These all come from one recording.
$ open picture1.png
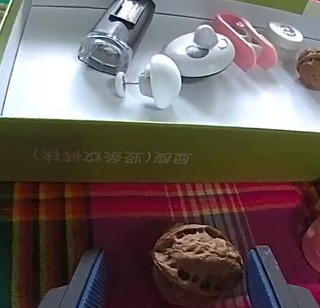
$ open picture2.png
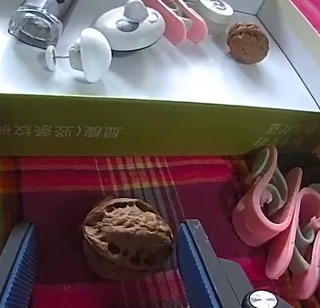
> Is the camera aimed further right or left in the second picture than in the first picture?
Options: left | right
right
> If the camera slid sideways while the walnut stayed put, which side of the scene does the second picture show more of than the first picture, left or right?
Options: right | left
right
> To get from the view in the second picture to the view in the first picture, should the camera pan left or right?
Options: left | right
left
